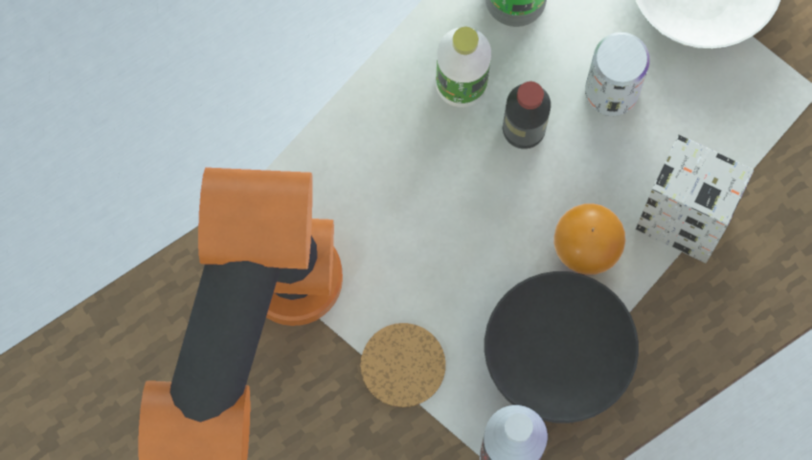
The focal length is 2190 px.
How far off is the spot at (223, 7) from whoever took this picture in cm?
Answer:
366 centimeters.
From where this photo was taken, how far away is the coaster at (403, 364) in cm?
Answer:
256 centimeters.
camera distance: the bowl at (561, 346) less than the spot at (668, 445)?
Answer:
Yep.
